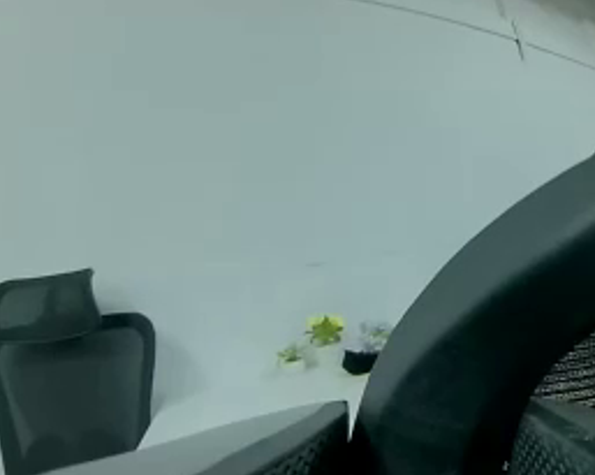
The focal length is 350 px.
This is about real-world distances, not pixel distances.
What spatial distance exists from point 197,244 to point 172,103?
53.0 cm

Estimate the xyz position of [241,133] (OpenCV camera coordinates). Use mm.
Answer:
(-216, -382, 1326)

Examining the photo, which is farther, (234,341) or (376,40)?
(376,40)

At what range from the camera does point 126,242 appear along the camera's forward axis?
119.5 cm

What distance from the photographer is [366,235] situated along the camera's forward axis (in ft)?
4.408

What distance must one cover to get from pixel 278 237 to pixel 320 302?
0.899 feet

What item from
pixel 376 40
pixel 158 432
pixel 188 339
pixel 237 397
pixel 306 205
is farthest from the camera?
pixel 376 40

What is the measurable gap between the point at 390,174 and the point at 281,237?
1.711ft

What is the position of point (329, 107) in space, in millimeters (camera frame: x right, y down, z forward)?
(115, -535, 1411)

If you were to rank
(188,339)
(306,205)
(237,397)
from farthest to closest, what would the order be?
(306,205), (188,339), (237,397)

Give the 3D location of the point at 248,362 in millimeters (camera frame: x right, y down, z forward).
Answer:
(-174, 414, 1187)

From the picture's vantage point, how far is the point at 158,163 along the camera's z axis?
1.256 meters

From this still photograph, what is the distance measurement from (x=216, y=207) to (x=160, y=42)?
2.322 ft

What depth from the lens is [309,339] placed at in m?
1.184

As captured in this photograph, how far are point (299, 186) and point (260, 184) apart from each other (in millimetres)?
144

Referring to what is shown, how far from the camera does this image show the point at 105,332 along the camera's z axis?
39.91 inches

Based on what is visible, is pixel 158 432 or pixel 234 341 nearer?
pixel 158 432

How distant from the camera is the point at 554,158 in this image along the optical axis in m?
1.626

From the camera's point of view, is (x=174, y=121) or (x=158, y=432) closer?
(x=158, y=432)

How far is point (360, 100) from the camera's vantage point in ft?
4.743

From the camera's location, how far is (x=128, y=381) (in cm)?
98.2

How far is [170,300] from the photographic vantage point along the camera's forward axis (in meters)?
1.187

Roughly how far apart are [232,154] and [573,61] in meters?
2.514
